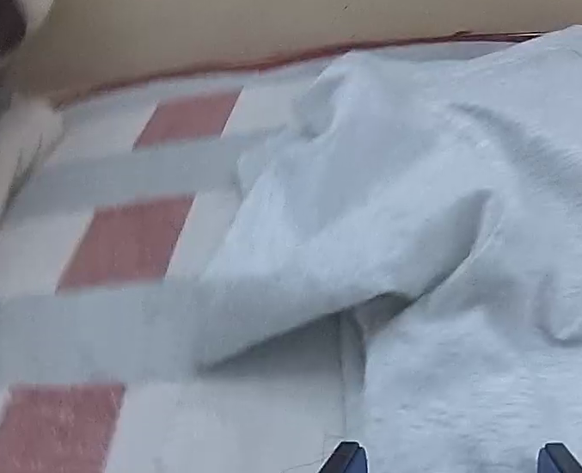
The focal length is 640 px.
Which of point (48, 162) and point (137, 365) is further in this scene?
point (48, 162)

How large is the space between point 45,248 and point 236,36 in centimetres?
25.7

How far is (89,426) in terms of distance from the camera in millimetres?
235

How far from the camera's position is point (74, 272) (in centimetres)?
31.4

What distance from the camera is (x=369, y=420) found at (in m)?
0.203

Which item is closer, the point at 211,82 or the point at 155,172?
the point at 155,172

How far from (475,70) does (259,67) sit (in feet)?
0.513

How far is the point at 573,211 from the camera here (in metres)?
0.258

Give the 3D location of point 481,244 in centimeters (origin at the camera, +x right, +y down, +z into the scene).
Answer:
(7.2, 0.2, 23.6)

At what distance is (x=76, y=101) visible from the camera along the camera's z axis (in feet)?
1.676

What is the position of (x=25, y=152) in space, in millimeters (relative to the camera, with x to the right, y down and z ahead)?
(-187, -63, 418)

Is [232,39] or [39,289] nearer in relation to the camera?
[39,289]

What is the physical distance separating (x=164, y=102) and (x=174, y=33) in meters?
0.109

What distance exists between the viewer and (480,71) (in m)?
0.378

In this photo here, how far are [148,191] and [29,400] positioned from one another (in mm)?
139

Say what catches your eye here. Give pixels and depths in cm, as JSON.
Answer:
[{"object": "checked blanket", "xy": [92, 309], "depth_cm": 28.9}]

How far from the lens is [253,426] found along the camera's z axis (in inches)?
8.53

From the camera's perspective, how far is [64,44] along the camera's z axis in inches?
21.24
